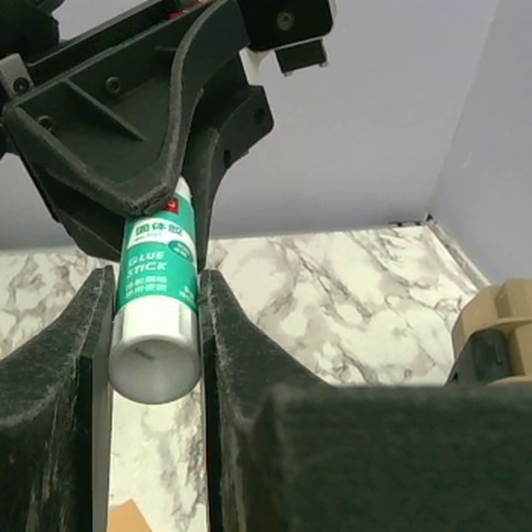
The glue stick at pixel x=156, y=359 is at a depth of 11.6 cm.
